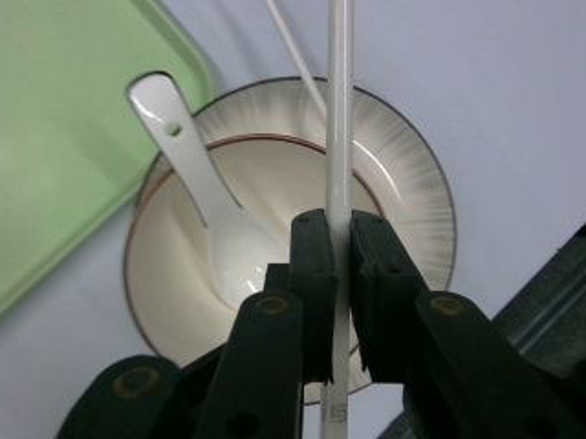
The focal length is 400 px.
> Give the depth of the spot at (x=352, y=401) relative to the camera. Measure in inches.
10
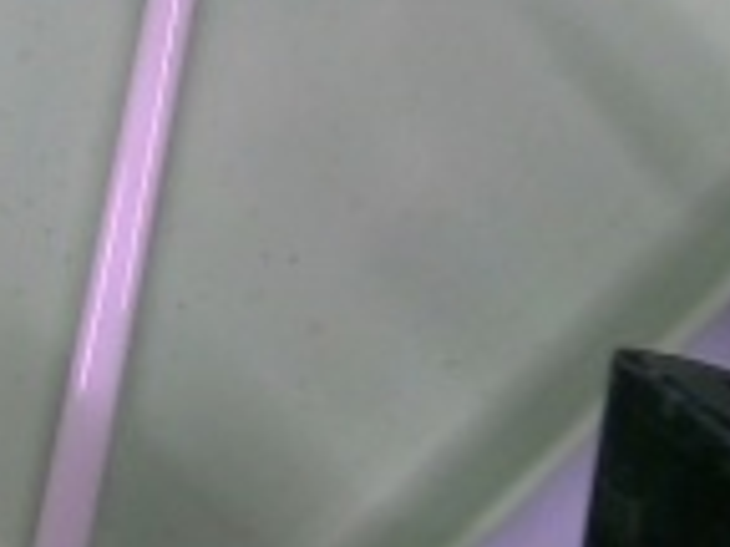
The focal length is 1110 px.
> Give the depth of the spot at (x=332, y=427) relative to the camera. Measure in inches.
6
